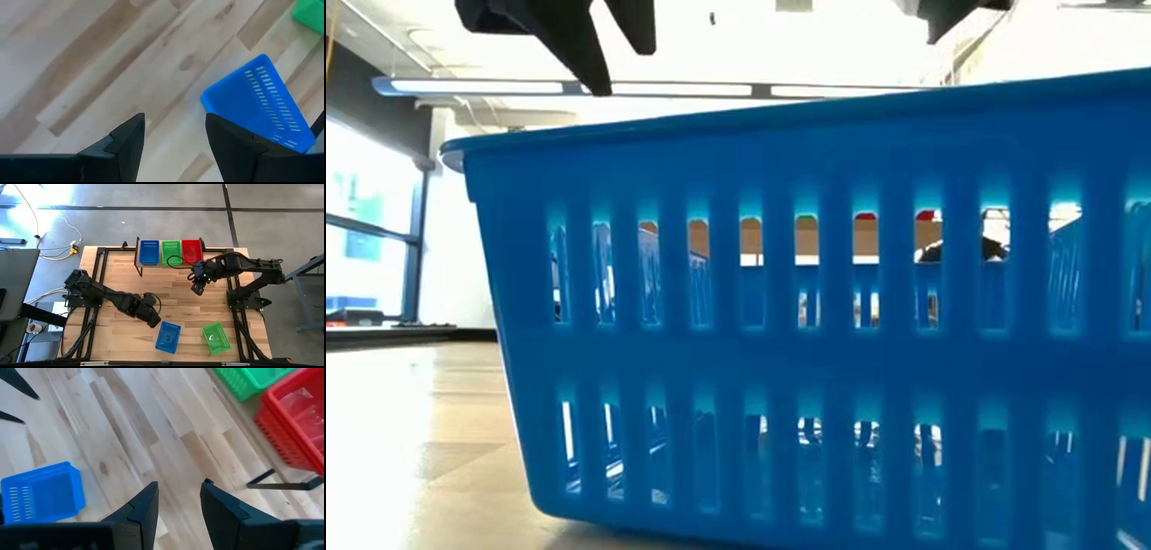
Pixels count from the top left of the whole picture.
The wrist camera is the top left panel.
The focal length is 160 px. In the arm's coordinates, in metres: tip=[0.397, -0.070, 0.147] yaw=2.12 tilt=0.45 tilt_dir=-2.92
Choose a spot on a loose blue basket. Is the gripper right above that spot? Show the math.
Loose blue basket: at (263, 101)
Going straight down, the gripper lands at: (155, 111)
Gap right in the picture ≈ 0.185 m
Gap up in the picture ≈ 0.016 m
Picture right, in the arm's axes = (cos(yaw), sin(yaw)) = (cos(2.12), sin(2.12)) = (-0.522, 0.853)
Picture up, in the arm's axes = (-sin(yaw), cos(yaw)) = (-0.853, -0.522)
Move = gap right × picture right + gap up × picture up = 0.185 × (-0.522, 0.853) + 0.016 × (-0.853, -0.522) = (-0.110, 0.149) m
Goal = tip + move = (0.397, -0.070) + (-0.110, 0.149) = (0.287, 0.079) m
Distance to move = √((-0.110)² + 0.149²) = 0.185 m
Lined up (within 0.02 m)? 0.185 ≥ 0.02, so no
